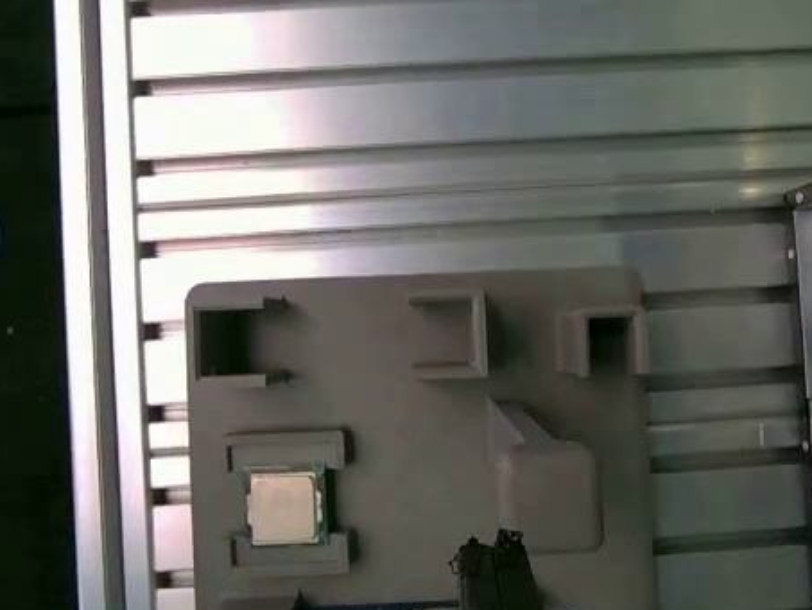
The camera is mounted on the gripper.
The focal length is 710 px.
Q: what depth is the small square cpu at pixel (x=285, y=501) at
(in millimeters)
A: 322 mm
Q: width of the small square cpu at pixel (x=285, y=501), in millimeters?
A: 34 mm
